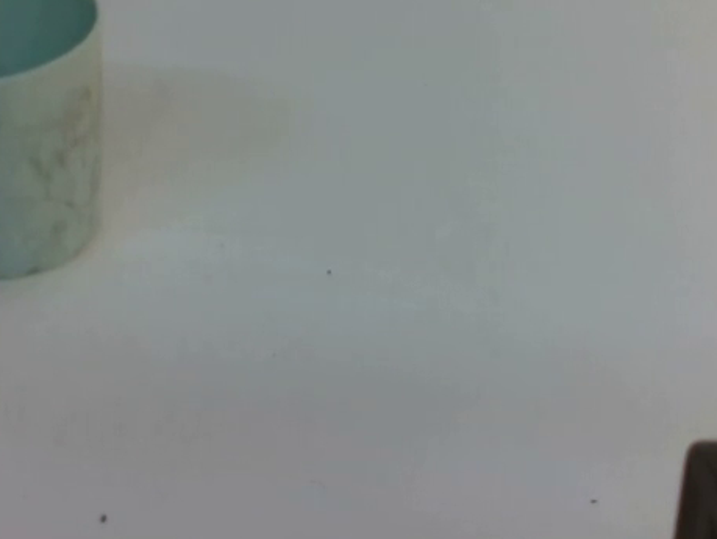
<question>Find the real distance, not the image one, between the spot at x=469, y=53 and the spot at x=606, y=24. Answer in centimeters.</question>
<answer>about 8.9 centimeters</answer>
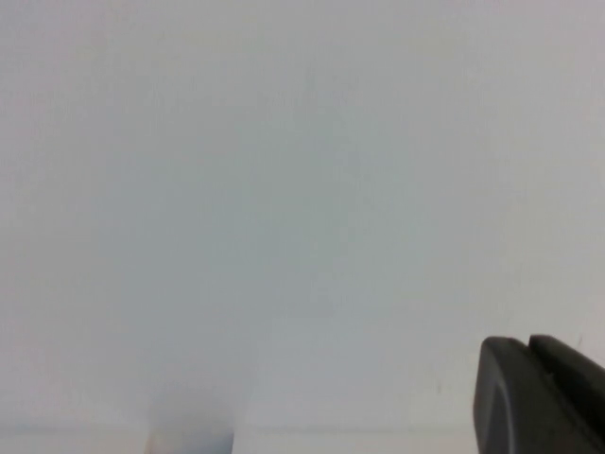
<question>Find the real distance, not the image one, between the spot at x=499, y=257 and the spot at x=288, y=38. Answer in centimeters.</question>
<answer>about 24.7 centimeters</answer>
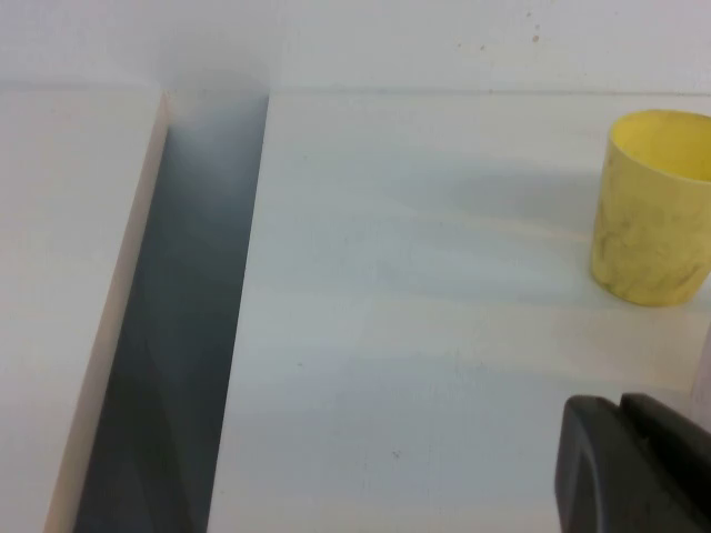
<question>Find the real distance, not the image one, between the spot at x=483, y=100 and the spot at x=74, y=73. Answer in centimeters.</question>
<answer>about 34.4 centimeters</answer>
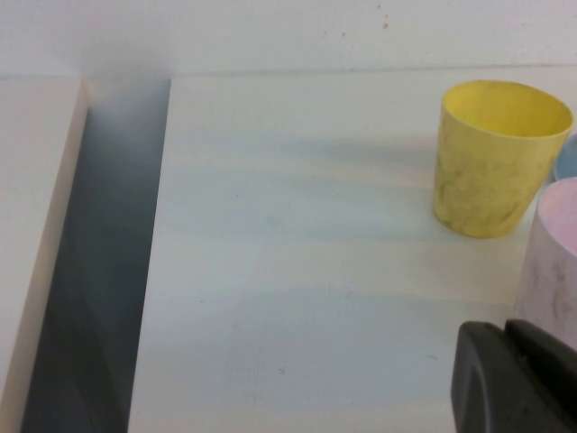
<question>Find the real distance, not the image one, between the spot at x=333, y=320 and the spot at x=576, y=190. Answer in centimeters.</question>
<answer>about 14.7 centimeters</answer>
